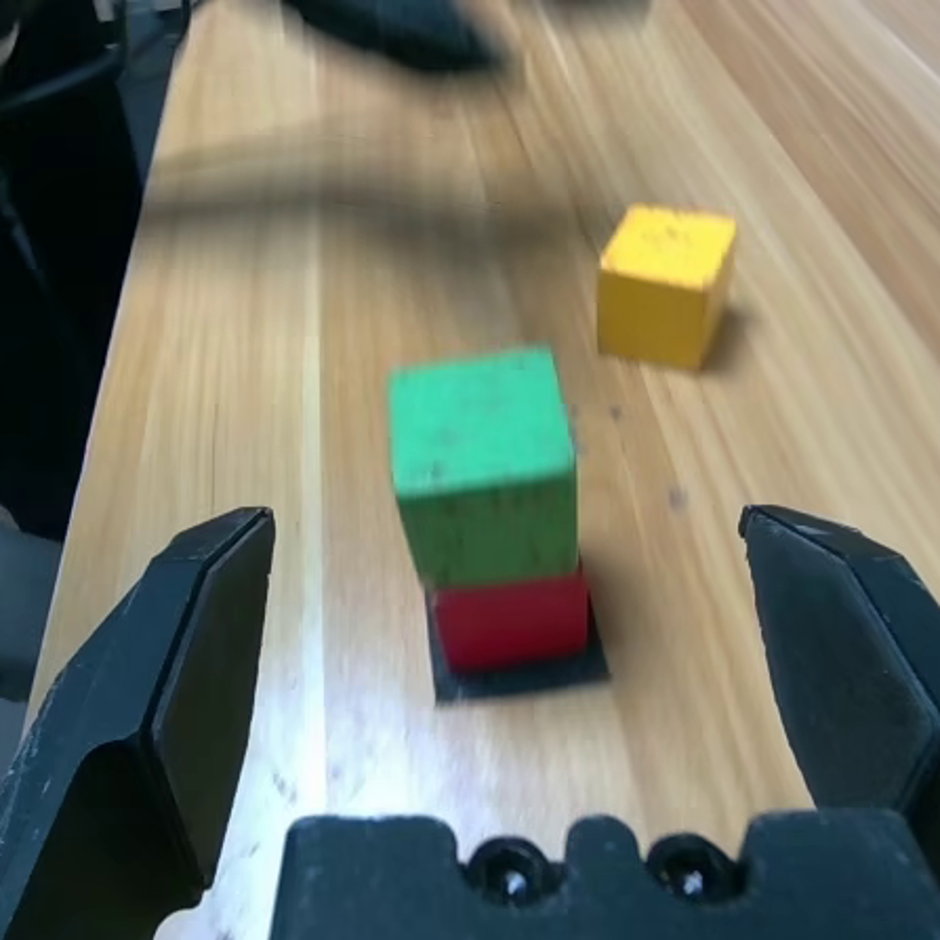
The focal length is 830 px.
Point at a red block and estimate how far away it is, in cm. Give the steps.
Position in the image: (520, 621)
Edge pixels: (441, 633), (586, 611)
Apparent size = √((586 − 441)² + (633 − 611)²) = 147 px
Real size ≈ 3.8 cm
Depth = focal length × real size / apparent size = 830 × 3.8 / 147 = 21.5 cm
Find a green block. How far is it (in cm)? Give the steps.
Position in the image: (482, 442)
Edge pixels: (468, 360), (500, 581)
Apparent size = √((500 − 468)² + (581 − 360)²) = 223 px
Real size ≈ 5.3 cm
Depth = focal length × real size / apparent size = 830 × 5.3 / 223 = 19.7 cm
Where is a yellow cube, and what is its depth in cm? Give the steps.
Position in the image: (665, 274)
Edge pixels: (649, 358), (676, 211)
Apparent size = √((676 − 649)² + (358 − 211)²) = 149 px
Real size ≈ 5.2 cm
Depth = focal length × real size / apparent size = 830 × 5.2 / 149 = 29.0 cm
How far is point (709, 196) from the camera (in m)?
0.362
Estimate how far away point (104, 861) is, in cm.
8.0
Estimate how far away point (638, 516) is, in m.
0.260
